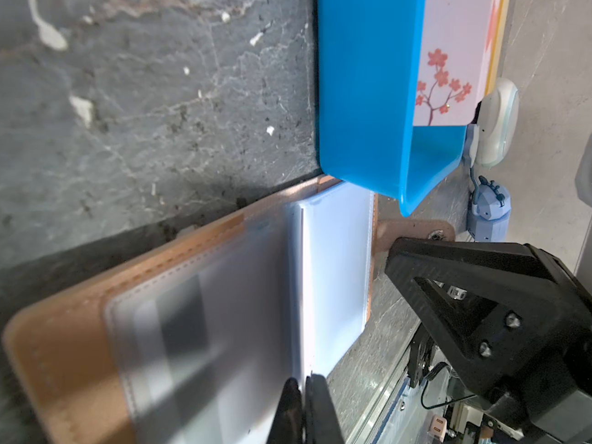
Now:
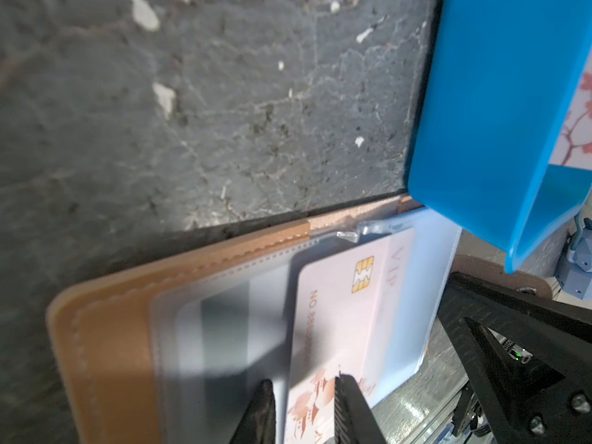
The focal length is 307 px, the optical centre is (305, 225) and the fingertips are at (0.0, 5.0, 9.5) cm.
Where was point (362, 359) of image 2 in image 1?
[312, 332]
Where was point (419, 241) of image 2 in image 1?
[341, 213]
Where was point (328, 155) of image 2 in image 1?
[245, 145]
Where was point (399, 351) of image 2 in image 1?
[341, 317]
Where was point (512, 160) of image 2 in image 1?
[388, 124]
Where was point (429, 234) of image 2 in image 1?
[349, 204]
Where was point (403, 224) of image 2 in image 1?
[322, 199]
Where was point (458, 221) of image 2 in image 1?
[362, 183]
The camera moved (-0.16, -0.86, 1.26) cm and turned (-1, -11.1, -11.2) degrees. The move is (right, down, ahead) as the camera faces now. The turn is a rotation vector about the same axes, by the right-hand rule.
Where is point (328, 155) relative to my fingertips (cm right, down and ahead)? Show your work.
In image 1: (245, 145)
Lens distortion: small
Without the rotation = (245, 145) rotated by (1, 11.1, 11.2) degrees = (322, 136)
Shift in y = 136 - 155 = -19 px
Pixels from centre = 136 - 225 = -89 px
Depth = (focal length × move down - pixels from centre × move ahead) / shift = (307 × (-0.86) - (-89) × 1.26) / (-19) = (-264.02 - (-112.14)) / (-19) = -151.88 / (-19) = 8.0 cm
Right of the camera = (x - centre x) × depth / focal length = (328 - 305) × 8.0 / 307 = 0.6 cm
Down from the camera = (y - centre y) × depth / focal length = (155 - 225) × 8.0 / 307 = -1.8 cm
Offset = (right, down, depth) - fingertips = (0.6, -1.8, 8.0) - (0.0, 5.0, 9.5) = (0.6, -6.8, -1.5) cm
Would closing now pinch that exact spot? no
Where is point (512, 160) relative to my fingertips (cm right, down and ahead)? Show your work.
In image 1: (388, 124)
Lens distortion: small
Without the rotation = (388, 124) rotated by (1, 11.1, 11.2) degrees = (478, 135)
Shift in x = 478 - 512 = -34 px
Pixels from centre = 478 - 305 = 173 px
Depth = (focal length × move right - pixels from centre × move ahead) / shift = (307 × (-0.16) - 173 × 1.26) / (-34) = (-49.12 - 217.98) / (-34) = -267.1 / (-34) = 7.9 cm
Right of the camera = (x - centre x) × depth / focal length = (512 - 305) × 7.9 / 307 = 5.3 cm
Down from the camera = (y - centre y) × depth / focal length = (160 - 225) × 7.9 / 307 = -1.7 cm
Offset = (right, down, depth) - fingertips = (5.3, -1.7, 7.9) - (0.0, 5.0, 9.5) = (5.3, -6.7, -1.6) cm
Would closing now pinch that exact spot? no
